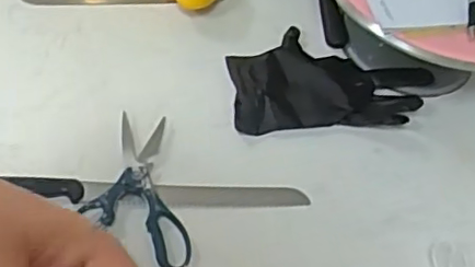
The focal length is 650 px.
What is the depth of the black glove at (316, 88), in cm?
79.7
